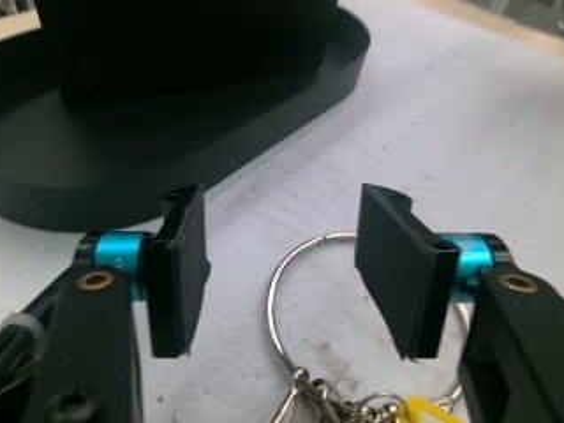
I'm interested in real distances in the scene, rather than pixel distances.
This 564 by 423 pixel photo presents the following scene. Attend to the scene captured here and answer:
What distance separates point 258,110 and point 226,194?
0.082 metres

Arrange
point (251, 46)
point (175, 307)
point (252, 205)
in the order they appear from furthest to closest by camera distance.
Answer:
point (251, 46) → point (252, 205) → point (175, 307)

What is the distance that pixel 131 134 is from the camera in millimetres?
222

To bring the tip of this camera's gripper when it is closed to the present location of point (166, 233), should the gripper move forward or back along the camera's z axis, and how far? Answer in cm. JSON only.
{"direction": "back", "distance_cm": 3.3}

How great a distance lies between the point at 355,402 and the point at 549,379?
0.316 ft

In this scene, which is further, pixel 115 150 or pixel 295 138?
pixel 295 138

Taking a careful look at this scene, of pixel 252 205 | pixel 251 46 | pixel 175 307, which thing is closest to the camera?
pixel 175 307

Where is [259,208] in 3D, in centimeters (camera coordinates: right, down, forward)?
(-1.2, -0.1, 19.9)

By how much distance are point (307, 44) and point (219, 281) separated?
0.195 meters

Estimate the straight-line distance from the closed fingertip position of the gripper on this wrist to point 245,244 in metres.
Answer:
0.071

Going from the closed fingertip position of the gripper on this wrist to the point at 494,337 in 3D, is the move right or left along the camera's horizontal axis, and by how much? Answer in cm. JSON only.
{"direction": "right", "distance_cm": 3.7}

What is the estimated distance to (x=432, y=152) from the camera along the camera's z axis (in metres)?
0.255

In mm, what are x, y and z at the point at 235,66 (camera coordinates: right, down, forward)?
(-33, -101, 263)

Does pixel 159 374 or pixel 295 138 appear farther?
pixel 295 138

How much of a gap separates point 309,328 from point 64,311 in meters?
0.115

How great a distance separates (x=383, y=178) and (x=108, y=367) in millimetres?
202

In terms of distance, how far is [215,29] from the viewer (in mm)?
235

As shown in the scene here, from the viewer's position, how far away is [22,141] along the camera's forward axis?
20.4 centimetres

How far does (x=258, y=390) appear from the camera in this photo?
0.457ft

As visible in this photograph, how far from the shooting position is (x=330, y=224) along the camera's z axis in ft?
0.654

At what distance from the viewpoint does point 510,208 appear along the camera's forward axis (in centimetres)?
22.9

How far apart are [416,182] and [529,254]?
0.067 m

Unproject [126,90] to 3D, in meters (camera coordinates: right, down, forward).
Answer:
(-0.099, -0.077, 0.234)

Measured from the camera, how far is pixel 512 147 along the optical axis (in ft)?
0.893

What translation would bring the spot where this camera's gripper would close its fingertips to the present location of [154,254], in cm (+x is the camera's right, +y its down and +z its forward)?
(-2.5, 0.1, -3.9)

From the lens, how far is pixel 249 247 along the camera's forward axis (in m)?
0.181
